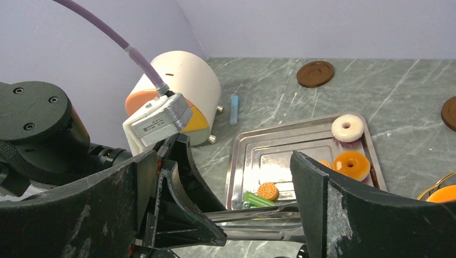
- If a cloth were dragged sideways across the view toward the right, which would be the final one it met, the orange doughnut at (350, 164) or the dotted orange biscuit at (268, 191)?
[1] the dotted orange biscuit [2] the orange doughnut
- [2]
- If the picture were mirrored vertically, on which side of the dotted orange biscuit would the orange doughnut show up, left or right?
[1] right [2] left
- [1]
